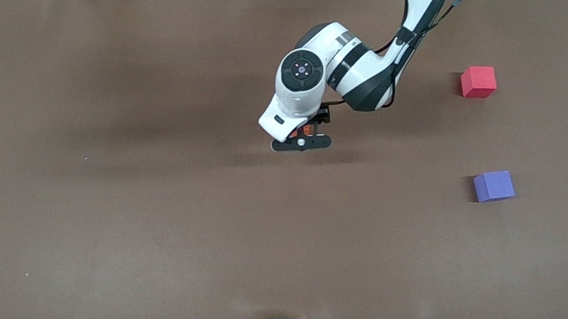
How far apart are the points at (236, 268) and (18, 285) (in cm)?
50.0
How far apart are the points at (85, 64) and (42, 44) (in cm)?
14.4
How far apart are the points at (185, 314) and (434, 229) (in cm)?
60.5
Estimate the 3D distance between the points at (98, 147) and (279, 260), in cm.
54.1
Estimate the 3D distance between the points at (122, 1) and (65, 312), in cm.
82.9
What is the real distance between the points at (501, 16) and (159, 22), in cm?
96.8
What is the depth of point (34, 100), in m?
1.172
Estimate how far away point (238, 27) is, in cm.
123.7
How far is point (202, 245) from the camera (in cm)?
103.3
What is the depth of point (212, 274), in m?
1.011
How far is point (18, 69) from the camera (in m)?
1.206
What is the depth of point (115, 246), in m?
1.034
